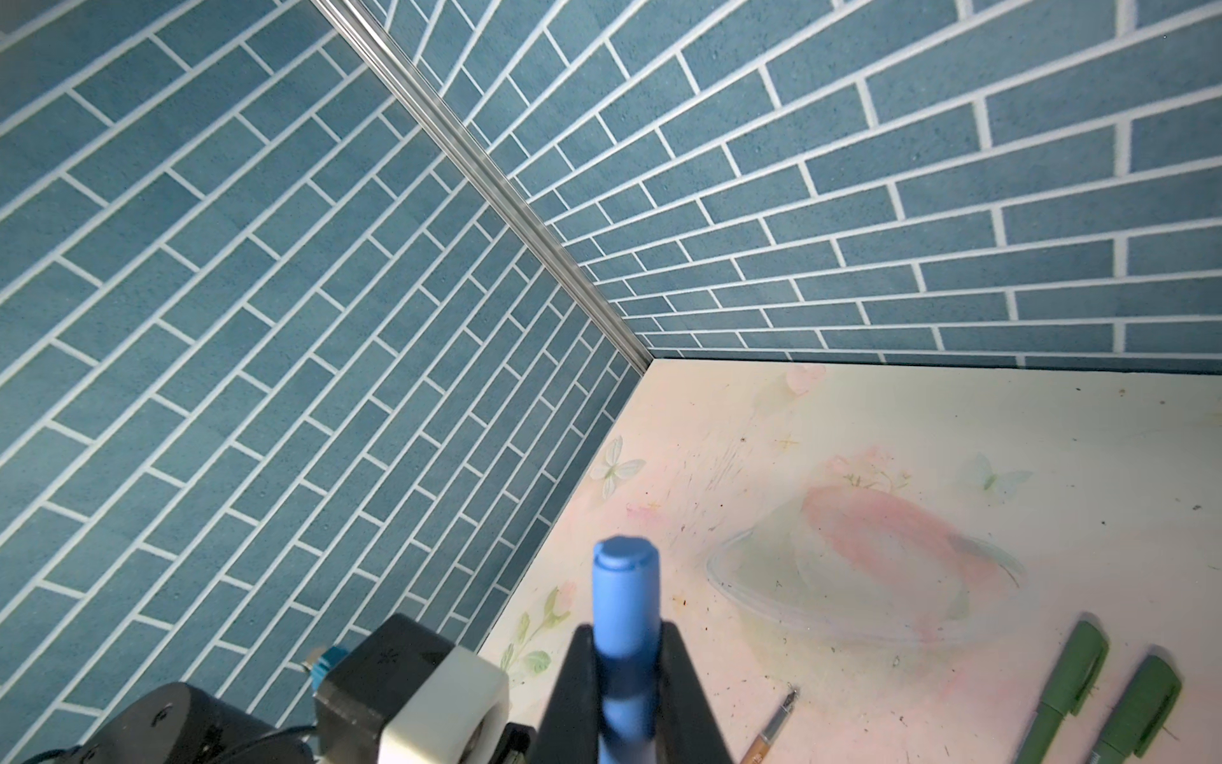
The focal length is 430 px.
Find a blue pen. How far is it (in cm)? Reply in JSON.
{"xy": [625, 558], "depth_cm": 7.9}
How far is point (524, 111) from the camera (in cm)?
51.7
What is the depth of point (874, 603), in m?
0.376
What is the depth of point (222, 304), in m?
0.490
